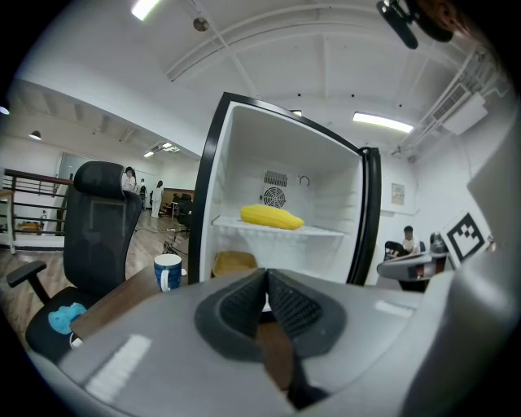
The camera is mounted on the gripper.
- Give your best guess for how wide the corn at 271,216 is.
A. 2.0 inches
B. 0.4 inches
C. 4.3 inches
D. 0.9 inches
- A. 2.0 inches
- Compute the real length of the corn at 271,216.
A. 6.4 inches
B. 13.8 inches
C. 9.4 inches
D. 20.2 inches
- A. 6.4 inches
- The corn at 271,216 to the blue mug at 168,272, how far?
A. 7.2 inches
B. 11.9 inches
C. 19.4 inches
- B. 11.9 inches
